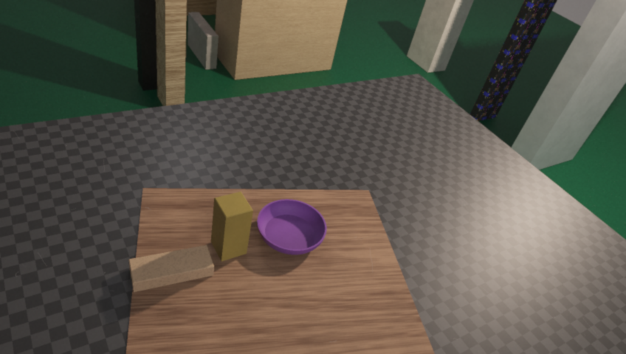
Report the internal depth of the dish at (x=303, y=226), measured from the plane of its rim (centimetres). 1.6
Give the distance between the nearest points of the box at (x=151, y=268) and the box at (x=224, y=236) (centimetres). 1.0
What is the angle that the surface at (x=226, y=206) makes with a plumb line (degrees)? 89
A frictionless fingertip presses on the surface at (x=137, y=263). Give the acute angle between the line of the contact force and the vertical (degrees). 0
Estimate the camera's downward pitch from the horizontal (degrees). 39
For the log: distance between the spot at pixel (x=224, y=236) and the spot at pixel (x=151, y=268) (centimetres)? 7.6
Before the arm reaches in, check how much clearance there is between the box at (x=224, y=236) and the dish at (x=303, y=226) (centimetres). 1.9
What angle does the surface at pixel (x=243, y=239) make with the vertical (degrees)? 0
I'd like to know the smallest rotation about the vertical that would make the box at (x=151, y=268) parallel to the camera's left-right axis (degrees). 23
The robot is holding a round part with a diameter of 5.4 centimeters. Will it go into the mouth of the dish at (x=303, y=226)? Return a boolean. True
